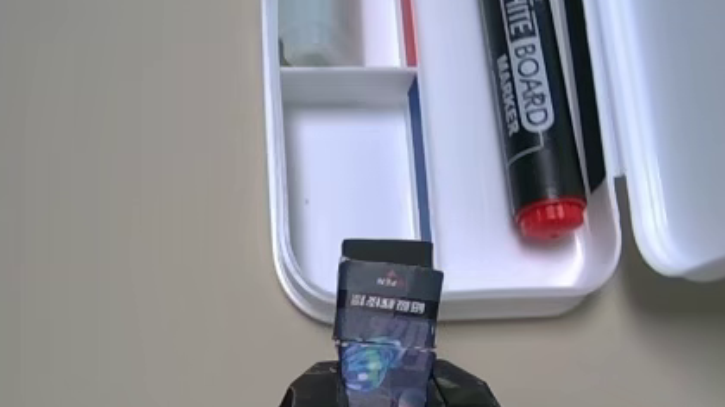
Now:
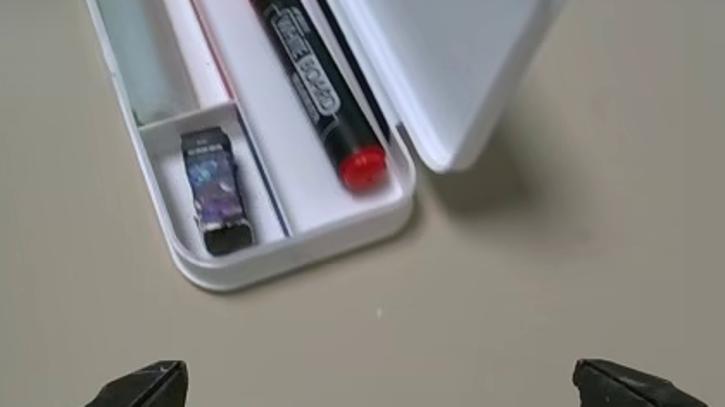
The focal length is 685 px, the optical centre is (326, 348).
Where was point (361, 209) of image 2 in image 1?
[528, 269]
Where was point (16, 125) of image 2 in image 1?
[121, 1]
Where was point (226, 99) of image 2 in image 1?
[403, 61]
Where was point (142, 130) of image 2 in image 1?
[284, 71]
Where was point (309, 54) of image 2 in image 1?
[533, 36]
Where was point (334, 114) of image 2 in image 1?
[540, 133]
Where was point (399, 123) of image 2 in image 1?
[620, 176]
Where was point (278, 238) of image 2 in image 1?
hidden
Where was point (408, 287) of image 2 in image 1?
[553, 389]
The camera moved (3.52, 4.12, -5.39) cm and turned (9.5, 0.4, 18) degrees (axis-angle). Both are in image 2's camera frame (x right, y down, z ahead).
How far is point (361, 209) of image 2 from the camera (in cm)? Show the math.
Same point in image 1: (528, 269)
Lens distortion: small
With the camera's turn undone = (528, 269) rotated by (-9.5, -0.4, -18) degrees = (504, 324)
Disparity in x = 504 − 361 = 143 px
Pixels from centre = 504 − 326 = 178 px
Depth = (focal length × move right − pixels from centre × move ahead) ÷ disparity = (685 × 3.52 − 178 × (-5.39)) ÷ 143 = (2411.2 − (-959.42)) ÷ 143 = 3370.62 ÷ 143 = 23.6 cm
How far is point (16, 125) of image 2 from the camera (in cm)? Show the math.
Same point in image 1: (121, 1)
Lens distortion: small
With the camera's turn undone = (121, 1) rotated by (-9.5, -0.4, -18) degrees = (53, 206)
Disparity in y = 206 − 125 = 81 px
Pixels from centre = 206 − 348 = -142 px
Depth = (focal length × move down − pixels from centre × move ahead) ÷ disparity = (685 × 4.12 − (-142) × (-5.39)) ÷ 81 = (2822.2 − 765.38) ÷ 81 = 2056.82 ÷ 81 = 25.4 cm
